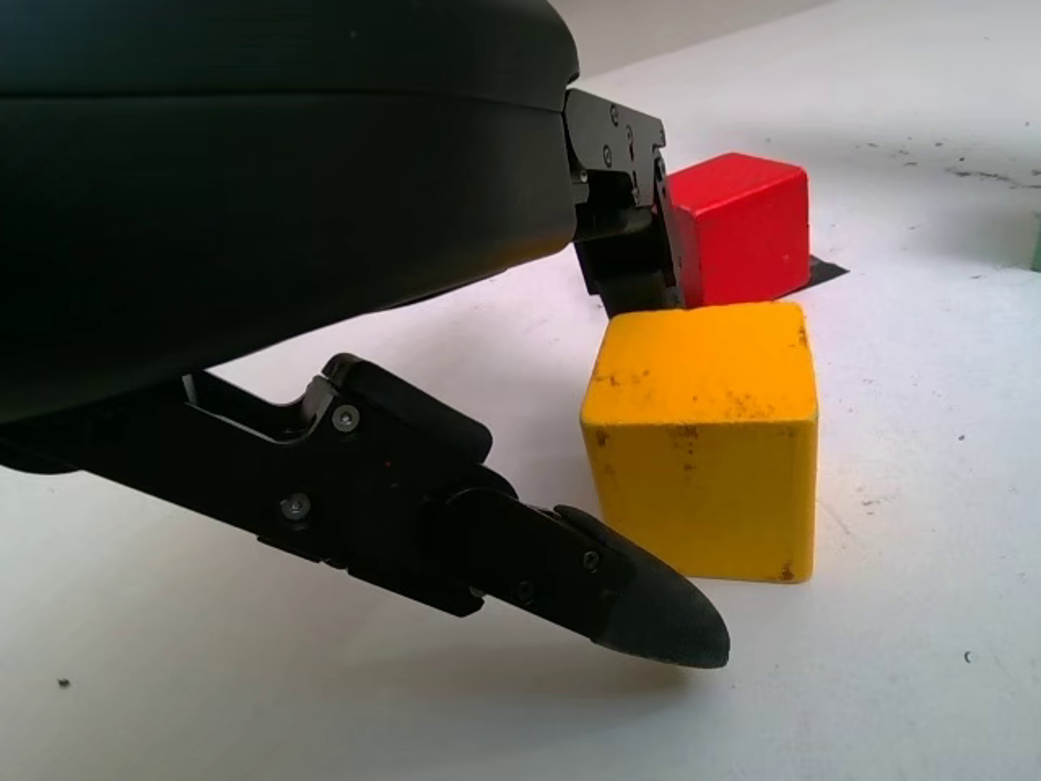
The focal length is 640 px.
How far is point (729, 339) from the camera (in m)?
0.140
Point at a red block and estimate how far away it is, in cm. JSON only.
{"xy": [742, 207], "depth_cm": 21.5}
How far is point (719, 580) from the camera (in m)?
0.152
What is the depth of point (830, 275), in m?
0.251
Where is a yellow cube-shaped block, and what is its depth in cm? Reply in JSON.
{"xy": [700, 410], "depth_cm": 12.4}
